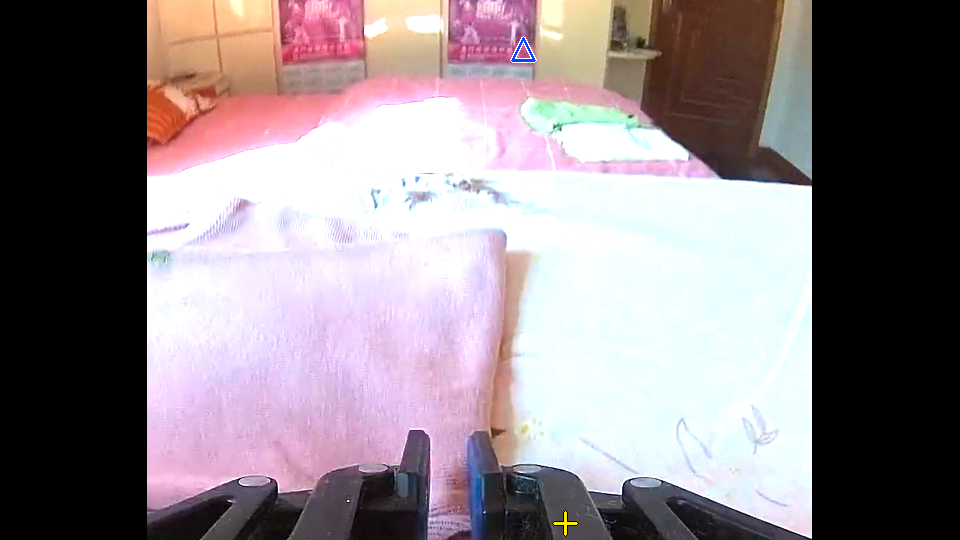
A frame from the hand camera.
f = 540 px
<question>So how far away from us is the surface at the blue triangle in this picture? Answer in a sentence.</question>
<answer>That's 224 centimetres.</answer>
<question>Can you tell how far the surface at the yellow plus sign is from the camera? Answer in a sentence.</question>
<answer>It's 7 centimetres away.</answer>
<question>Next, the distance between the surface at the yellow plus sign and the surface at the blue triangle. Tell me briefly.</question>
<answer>Just about 240 centimetres.</answer>
